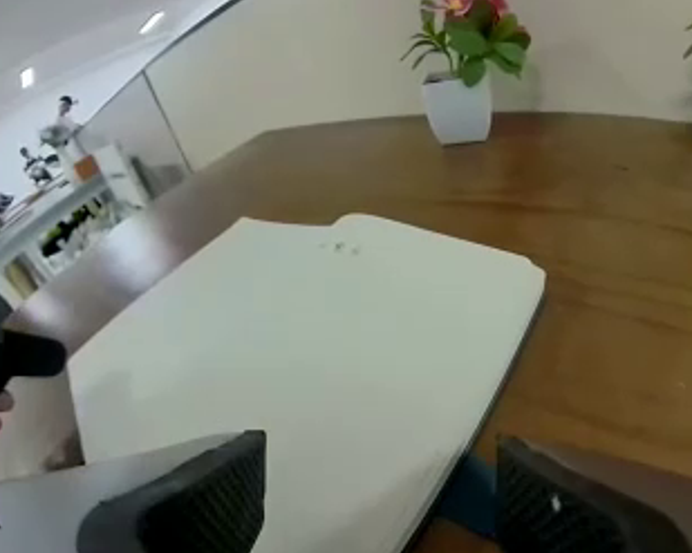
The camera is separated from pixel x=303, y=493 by 0.111m.
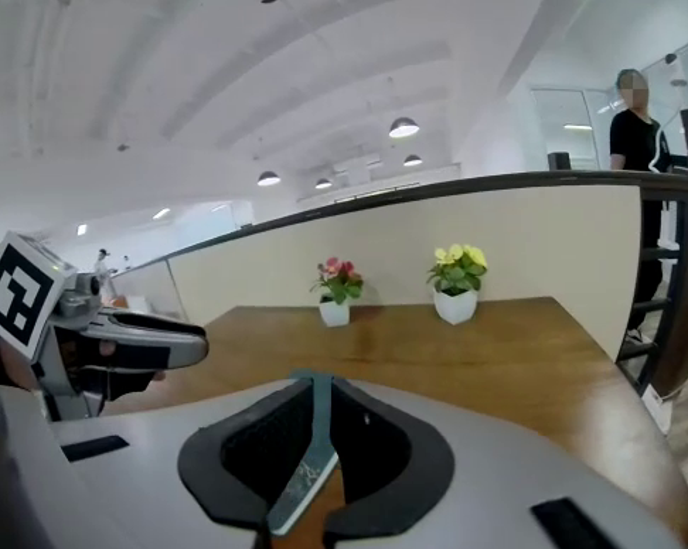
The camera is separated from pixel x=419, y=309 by 0.504m.
